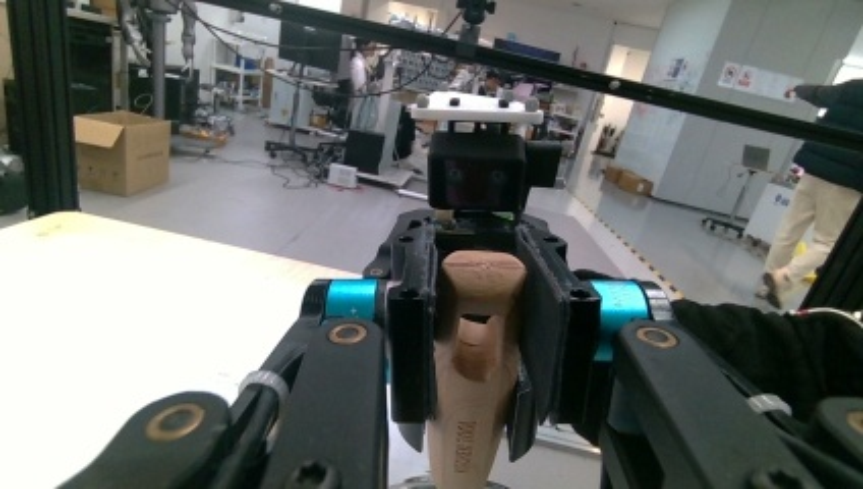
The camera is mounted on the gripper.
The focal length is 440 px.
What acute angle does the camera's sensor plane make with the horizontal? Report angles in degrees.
70

